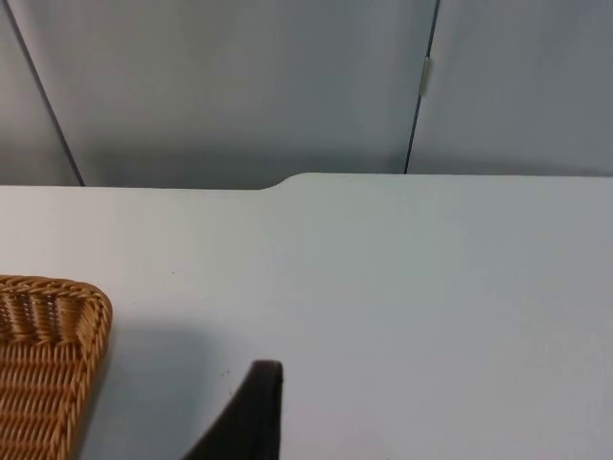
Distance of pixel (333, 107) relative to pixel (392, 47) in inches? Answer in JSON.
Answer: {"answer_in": 3.5}
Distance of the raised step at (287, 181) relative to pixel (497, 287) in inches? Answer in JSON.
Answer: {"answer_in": 9.9}
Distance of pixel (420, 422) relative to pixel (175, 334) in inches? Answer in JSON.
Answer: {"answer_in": 8.7}
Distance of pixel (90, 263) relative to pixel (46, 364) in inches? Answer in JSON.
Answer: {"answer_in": 4.9}
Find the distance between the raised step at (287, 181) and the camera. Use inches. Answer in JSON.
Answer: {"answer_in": 25.8}
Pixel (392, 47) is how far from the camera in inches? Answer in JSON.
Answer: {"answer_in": 22.2}
